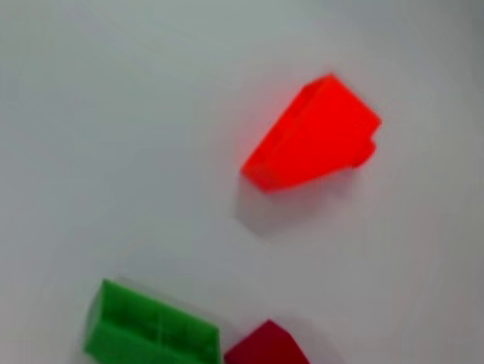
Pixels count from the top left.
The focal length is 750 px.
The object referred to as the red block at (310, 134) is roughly 1.2 in long.
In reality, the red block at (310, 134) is 0.9 in wide.
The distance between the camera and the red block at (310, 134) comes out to 7.6 in.
